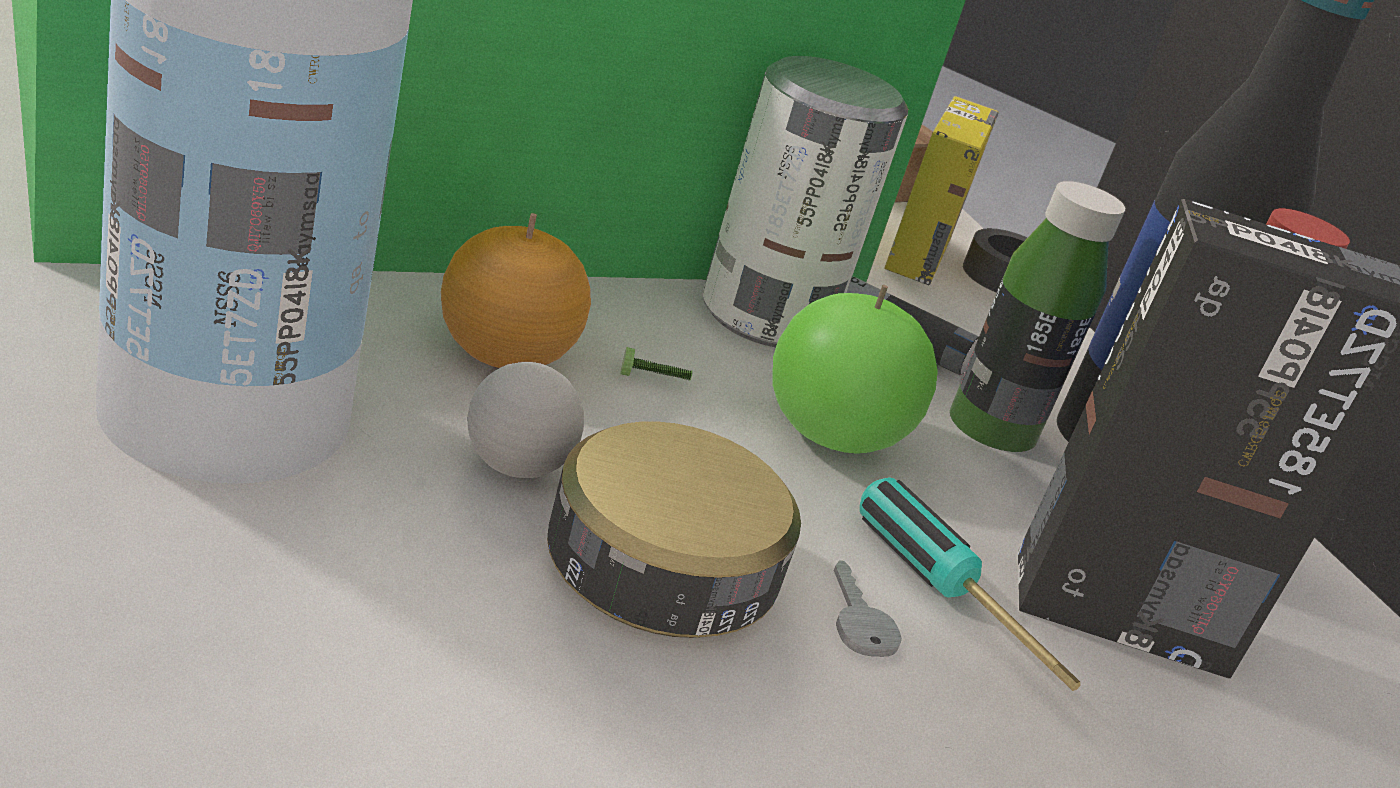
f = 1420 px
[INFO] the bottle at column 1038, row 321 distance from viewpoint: 0.604 m
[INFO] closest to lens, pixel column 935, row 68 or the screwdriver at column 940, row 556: The screwdriver at column 940, row 556
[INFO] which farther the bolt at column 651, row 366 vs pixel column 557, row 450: The bolt at column 651, row 366
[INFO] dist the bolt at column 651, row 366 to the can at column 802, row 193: 0.102 m
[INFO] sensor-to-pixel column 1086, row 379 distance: 0.649 m
